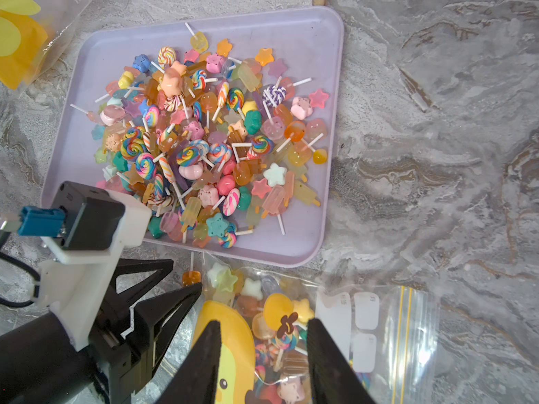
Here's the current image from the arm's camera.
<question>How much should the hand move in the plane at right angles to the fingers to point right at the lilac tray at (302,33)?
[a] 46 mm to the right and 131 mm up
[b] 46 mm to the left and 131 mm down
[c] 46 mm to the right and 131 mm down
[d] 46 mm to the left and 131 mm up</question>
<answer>[a]</answer>
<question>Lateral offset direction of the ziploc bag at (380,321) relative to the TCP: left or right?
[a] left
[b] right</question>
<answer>[b]</answer>
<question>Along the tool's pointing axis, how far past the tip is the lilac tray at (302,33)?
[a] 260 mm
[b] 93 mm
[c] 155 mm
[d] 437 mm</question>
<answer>[a]</answer>
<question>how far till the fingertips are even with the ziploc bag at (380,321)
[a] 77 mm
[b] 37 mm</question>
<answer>[a]</answer>
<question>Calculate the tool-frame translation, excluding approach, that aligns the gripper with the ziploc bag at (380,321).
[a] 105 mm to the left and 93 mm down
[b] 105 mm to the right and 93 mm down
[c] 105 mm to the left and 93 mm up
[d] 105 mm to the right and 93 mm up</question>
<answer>[b]</answer>
